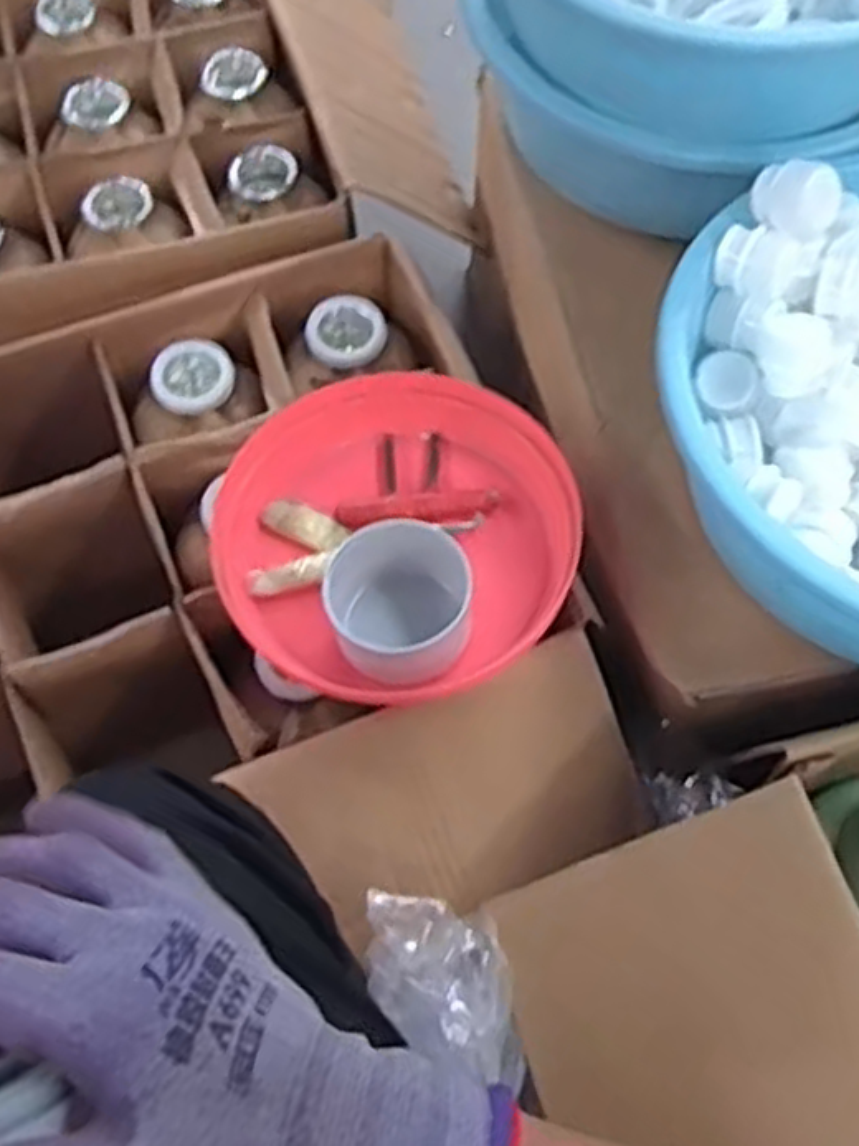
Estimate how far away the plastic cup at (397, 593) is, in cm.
66.4
